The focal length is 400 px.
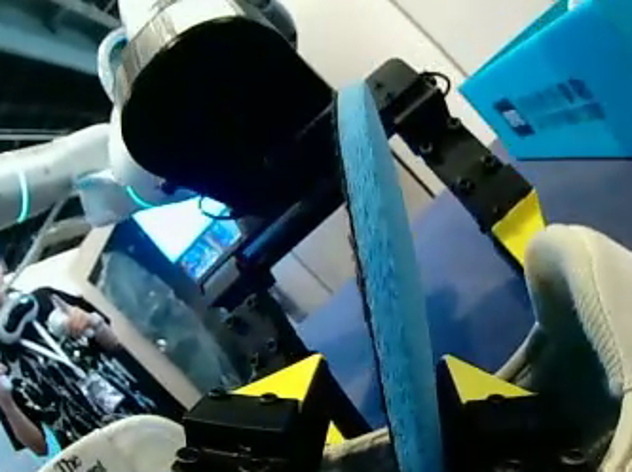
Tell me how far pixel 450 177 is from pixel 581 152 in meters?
0.318

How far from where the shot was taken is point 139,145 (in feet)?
0.409

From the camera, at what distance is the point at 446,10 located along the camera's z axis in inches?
73.80

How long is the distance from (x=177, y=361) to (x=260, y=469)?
2667mm

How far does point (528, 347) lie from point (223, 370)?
2491mm

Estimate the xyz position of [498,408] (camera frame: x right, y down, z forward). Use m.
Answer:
(0.038, 0.039, 0.076)

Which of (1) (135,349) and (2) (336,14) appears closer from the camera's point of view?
(2) (336,14)

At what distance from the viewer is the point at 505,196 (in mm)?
118

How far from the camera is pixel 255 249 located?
6.72 inches

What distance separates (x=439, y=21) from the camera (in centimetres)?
189.5

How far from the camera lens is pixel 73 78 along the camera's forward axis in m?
4.479

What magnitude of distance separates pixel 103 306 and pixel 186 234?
3.854ft

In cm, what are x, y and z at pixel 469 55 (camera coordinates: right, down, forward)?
(82.1, -99.7, 192.2)

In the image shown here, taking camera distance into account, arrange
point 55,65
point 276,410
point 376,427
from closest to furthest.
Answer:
1. point 276,410
2. point 376,427
3. point 55,65

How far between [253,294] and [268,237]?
25 mm

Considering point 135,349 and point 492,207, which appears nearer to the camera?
point 492,207

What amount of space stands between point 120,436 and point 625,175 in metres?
0.379

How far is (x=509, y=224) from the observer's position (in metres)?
0.117

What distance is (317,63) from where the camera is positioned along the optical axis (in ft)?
5.837

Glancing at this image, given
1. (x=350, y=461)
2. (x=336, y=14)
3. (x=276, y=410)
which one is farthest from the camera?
(x=336, y=14)

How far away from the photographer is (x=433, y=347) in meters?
0.344

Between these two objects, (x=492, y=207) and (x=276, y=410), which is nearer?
(x=276, y=410)

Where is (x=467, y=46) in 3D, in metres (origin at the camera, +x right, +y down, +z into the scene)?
(0.810, -1.051, 1.911)
